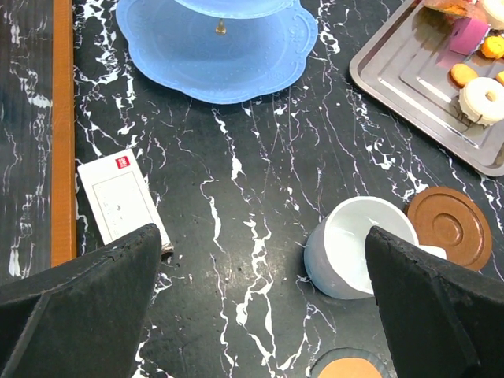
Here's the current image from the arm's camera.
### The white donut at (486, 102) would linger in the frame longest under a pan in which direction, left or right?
right

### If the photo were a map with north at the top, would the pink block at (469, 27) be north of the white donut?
yes

